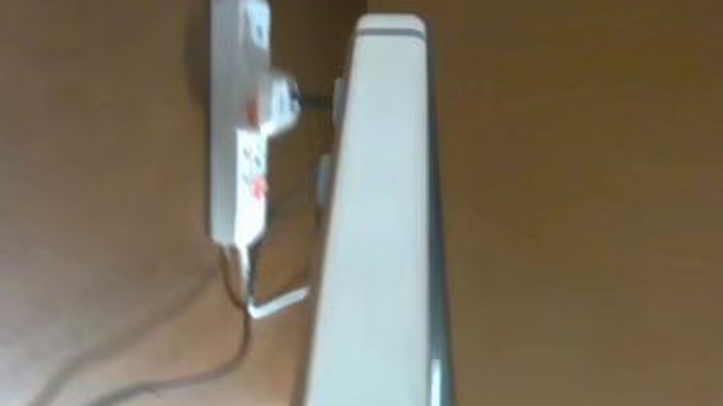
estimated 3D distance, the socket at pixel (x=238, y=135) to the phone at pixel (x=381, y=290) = 457 millimeters
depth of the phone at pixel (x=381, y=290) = 78 millimeters
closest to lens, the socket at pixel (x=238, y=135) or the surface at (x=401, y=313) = the surface at (x=401, y=313)
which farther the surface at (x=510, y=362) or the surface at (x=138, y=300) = the surface at (x=510, y=362)
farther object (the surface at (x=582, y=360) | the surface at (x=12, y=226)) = the surface at (x=582, y=360)
